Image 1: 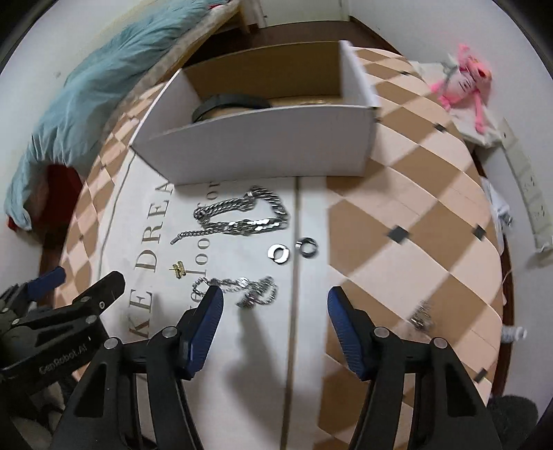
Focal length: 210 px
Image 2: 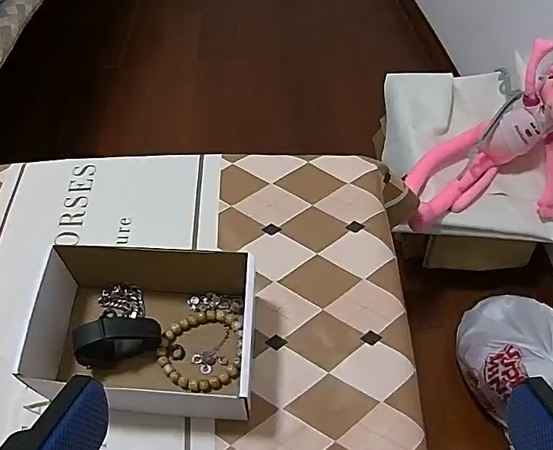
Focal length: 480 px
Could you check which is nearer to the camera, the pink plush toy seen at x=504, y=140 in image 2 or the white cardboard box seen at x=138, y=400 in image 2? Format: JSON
{"answer": "white cardboard box"}

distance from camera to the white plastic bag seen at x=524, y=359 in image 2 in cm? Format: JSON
{"answer_cm": 66.3}

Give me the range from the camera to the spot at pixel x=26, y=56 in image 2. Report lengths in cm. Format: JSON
{"answer_cm": 146.0}

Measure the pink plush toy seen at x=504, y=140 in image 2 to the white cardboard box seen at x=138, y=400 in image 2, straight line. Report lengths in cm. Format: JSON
{"answer_cm": 78.4}

